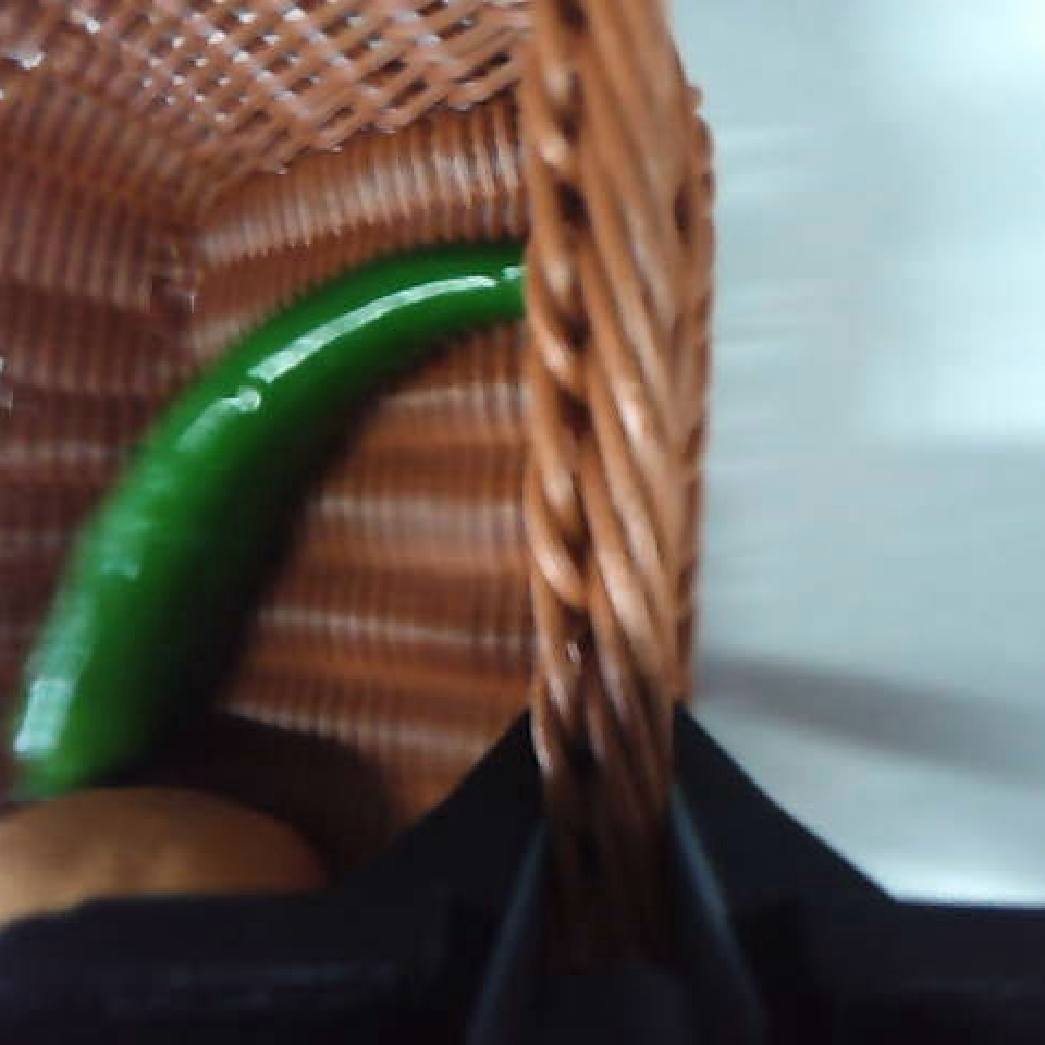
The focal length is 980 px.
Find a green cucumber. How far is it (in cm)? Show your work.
Position in the image: (197, 545)
Endpoints: (152, 426), (291, 538)
Apparent size = sqrt((291 - 152)**2 + (538 - 426)**2) = 179 px
Real size ~ 3.8 cm
Depth = focal length * real size / apparent size = 980 * 3.8 / 179 = 20.8 cm
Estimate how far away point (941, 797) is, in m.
0.167
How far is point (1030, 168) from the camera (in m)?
0.171
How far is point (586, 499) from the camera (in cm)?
10.3
